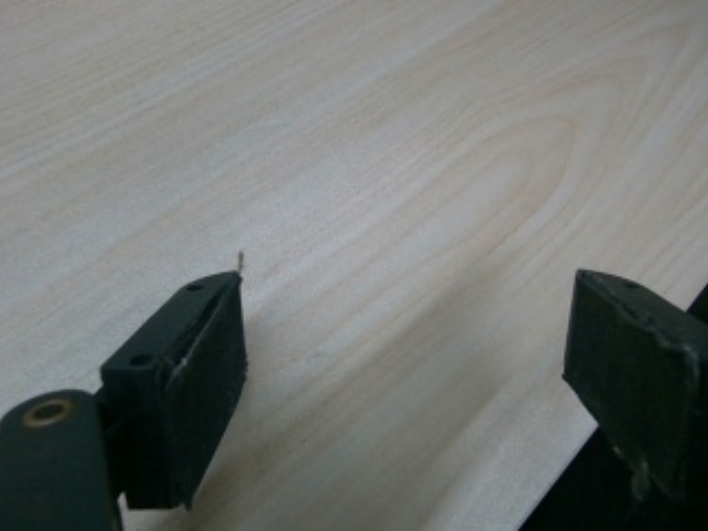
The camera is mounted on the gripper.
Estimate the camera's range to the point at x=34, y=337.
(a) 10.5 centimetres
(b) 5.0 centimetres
a
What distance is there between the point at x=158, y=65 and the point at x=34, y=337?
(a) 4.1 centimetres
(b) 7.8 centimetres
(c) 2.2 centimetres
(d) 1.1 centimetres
b
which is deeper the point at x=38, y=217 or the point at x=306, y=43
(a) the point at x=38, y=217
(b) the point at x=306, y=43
b
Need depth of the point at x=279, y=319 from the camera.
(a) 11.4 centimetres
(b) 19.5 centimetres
a
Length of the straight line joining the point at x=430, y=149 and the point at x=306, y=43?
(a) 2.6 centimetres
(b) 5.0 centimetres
b
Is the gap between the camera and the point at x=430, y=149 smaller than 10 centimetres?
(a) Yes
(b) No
b
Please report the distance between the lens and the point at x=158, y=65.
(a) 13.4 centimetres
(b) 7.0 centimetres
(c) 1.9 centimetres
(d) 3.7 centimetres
a
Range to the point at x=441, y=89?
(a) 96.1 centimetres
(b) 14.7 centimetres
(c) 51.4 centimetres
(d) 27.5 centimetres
b
